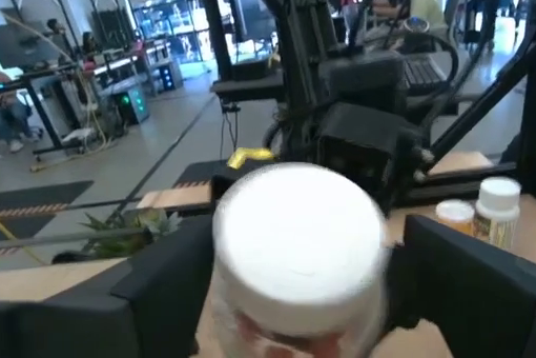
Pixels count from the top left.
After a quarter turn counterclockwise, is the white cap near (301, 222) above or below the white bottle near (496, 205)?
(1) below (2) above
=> 1
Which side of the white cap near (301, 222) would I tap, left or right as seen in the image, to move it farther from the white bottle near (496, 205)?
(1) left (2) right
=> 2
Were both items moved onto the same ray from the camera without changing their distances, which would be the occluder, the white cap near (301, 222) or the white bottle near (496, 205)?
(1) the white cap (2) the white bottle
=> 1
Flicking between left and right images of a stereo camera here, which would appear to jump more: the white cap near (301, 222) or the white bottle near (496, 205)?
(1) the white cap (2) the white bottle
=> 1
